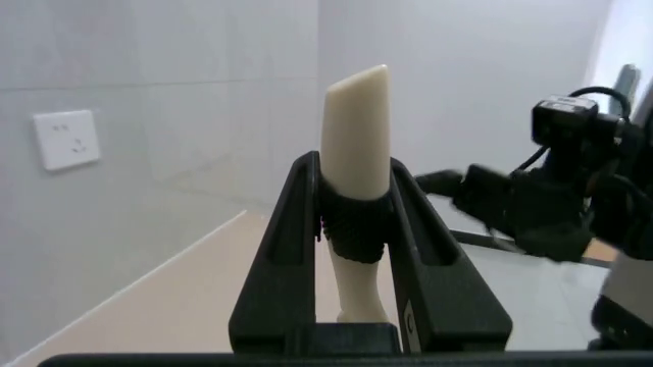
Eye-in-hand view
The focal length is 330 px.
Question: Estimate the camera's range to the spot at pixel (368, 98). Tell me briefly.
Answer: The depth is 3.3 in.

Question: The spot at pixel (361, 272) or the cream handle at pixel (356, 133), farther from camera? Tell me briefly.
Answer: The spot at pixel (361, 272) is further away.

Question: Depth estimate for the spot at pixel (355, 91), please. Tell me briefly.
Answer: It's roughly 3.3 in from the lens.

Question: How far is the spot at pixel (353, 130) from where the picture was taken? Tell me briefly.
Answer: Its depth is about 3.4 in.

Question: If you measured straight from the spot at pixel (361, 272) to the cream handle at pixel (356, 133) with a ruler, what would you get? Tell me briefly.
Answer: I get 2.0 in.

